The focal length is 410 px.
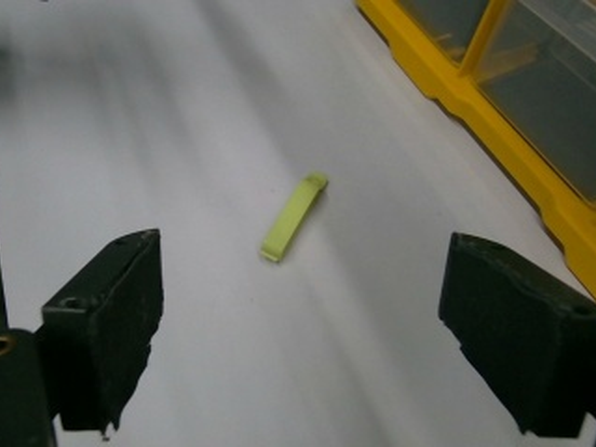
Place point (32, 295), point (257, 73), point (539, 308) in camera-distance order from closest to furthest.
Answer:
point (539, 308)
point (32, 295)
point (257, 73)

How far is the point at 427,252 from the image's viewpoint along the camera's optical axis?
0.801 feet

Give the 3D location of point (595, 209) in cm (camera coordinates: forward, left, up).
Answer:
(23.0, -15.8, 0.7)

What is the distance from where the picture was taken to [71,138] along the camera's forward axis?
0.28 meters

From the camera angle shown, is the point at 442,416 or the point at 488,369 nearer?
the point at 488,369

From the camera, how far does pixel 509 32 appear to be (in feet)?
0.78

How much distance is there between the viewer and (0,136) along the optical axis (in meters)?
0.28

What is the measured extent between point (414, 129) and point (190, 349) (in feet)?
0.68

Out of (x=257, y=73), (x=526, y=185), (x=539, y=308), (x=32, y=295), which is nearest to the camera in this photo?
(x=539, y=308)

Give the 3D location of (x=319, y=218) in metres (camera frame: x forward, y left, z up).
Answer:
(0.254, -0.013, 0.003)

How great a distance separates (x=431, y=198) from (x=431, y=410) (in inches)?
4.88

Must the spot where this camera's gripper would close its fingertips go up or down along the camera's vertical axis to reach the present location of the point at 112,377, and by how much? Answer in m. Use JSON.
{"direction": "down", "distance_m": 0.021}

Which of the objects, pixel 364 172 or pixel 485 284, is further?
pixel 364 172

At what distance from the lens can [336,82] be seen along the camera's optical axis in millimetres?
312

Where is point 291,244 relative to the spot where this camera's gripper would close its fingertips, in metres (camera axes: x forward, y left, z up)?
(0.132, 0.003, -0.006)

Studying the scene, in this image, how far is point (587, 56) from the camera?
20.5cm

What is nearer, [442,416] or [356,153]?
[442,416]

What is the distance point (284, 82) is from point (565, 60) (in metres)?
0.18

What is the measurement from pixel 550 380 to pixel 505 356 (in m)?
0.01

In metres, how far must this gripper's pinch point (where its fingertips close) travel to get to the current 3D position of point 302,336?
0.12

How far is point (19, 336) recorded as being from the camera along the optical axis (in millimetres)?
61

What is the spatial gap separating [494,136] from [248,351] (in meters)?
0.20

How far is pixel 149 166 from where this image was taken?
10.70 inches

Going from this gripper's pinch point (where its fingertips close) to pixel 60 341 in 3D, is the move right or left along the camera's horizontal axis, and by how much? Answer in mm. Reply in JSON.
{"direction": "left", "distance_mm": 38}

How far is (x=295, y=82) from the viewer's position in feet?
1.02

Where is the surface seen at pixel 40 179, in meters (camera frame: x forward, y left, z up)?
(0.263, 0.178, 0.030)

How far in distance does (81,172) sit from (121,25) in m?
0.16
